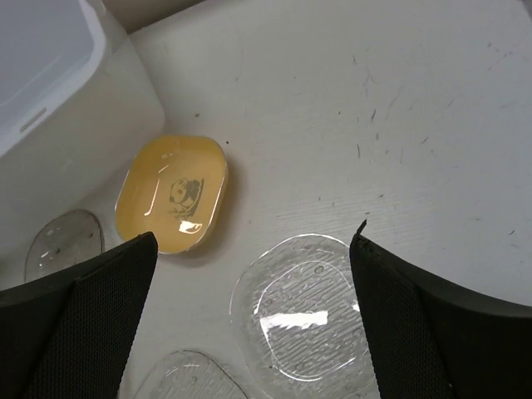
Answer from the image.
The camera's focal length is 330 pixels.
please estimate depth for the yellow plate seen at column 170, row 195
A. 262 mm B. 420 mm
B

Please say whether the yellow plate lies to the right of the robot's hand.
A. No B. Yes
A

